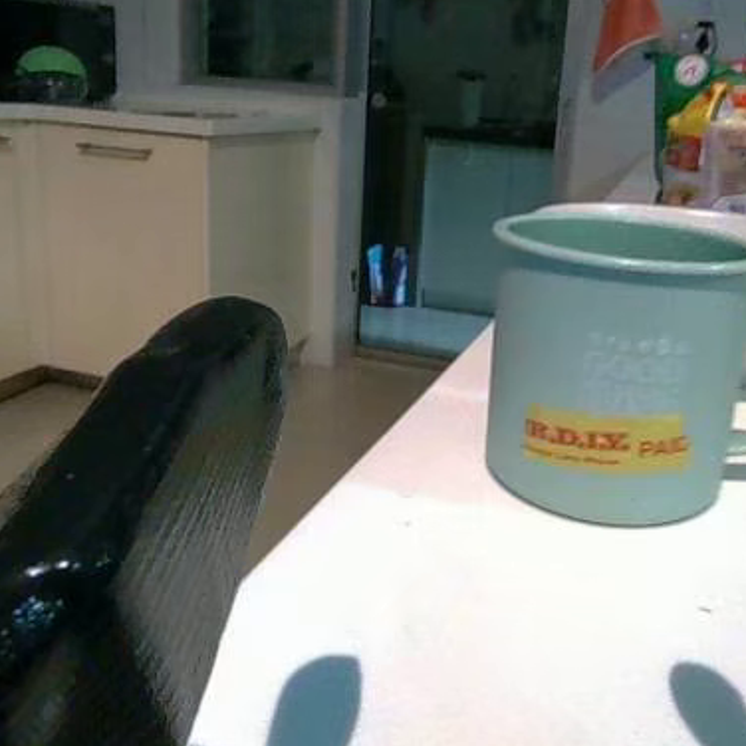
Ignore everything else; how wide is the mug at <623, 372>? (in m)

0.077 m

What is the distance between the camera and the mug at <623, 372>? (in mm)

225 mm

